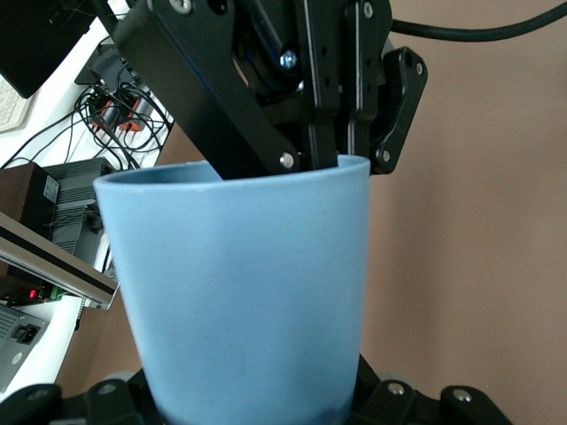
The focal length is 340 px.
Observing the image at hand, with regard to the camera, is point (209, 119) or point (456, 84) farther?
point (456, 84)

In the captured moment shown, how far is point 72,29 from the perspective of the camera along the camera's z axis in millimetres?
902

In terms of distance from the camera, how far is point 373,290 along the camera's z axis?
549mm

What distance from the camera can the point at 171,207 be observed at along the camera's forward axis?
0.240 feet

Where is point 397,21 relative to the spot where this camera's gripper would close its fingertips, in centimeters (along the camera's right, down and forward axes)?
(7.1, -16.8, 2.1)

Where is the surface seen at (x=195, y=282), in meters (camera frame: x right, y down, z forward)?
(-0.021, 0.015, 0.079)

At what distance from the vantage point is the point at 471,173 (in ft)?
2.059

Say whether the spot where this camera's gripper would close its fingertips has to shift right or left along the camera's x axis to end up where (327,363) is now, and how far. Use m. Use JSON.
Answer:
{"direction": "right", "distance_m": 0.022}

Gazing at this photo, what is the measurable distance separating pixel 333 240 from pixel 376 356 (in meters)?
0.474

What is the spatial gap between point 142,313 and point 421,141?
2.238 ft

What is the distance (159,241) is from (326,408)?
0.228 feet

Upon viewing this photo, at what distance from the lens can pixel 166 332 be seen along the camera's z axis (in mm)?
86

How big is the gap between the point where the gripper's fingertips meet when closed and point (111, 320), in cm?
52.1

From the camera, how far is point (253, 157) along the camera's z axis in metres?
0.100

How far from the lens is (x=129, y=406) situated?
3.70 inches

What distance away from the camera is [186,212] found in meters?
0.073

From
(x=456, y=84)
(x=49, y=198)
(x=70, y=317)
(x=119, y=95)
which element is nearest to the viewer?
(x=70, y=317)

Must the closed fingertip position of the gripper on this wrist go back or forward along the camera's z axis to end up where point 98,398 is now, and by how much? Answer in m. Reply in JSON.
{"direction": "back", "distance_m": 0.063}

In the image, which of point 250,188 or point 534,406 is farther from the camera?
point 534,406

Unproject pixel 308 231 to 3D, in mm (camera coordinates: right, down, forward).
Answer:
(5, 4, 81)

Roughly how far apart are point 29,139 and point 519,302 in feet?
3.621

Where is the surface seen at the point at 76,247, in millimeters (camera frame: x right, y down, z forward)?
(-384, 57, 623)

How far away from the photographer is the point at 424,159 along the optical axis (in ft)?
2.147

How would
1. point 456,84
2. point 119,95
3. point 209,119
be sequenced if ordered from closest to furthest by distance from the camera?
point 209,119 < point 456,84 < point 119,95

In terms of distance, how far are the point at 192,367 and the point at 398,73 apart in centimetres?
13.3

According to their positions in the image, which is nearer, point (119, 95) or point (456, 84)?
point (456, 84)

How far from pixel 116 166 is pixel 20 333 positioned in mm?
371
